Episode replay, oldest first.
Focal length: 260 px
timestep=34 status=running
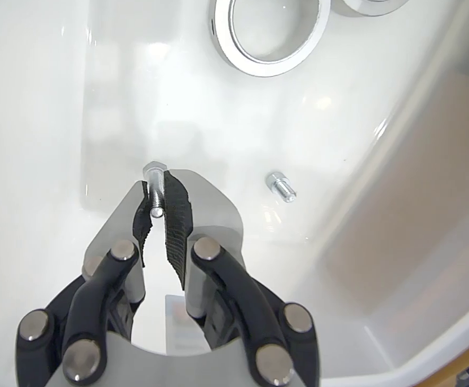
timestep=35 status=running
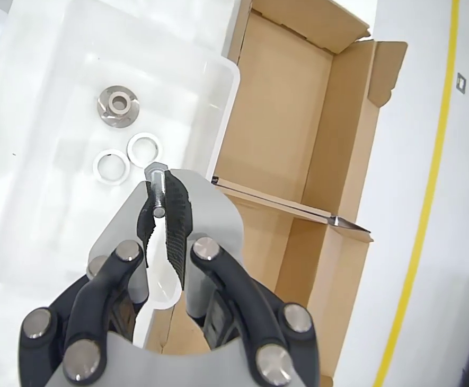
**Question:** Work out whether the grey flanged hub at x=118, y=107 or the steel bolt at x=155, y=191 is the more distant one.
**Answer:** the grey flanged hub

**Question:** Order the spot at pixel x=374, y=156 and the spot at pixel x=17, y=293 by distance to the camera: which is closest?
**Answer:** the spot at pixel x=17, y=293

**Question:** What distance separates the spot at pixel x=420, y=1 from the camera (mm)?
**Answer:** roughly 1766 millimetres

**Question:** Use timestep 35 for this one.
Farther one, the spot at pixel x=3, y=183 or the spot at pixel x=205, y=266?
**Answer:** the spot at pixel x=3, y=183

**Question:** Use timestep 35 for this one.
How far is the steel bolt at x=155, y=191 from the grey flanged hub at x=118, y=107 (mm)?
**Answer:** roughly 254 millimetres

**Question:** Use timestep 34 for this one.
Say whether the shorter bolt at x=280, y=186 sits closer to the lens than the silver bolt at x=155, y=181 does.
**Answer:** no

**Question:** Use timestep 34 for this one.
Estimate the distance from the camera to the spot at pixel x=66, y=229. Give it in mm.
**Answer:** roughly 151 millimetres

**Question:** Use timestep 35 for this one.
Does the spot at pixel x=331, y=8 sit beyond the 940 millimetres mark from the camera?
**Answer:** no

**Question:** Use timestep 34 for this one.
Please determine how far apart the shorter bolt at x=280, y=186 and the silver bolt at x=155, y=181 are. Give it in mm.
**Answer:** roughly 78 millimetres

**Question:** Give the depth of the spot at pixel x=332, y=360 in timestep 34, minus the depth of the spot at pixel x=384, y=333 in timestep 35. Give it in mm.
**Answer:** -1637 millimetres

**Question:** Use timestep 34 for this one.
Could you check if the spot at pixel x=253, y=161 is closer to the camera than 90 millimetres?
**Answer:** no

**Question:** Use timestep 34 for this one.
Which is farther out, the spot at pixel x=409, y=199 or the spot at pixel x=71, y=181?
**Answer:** the spot at pixel x=409, y=199

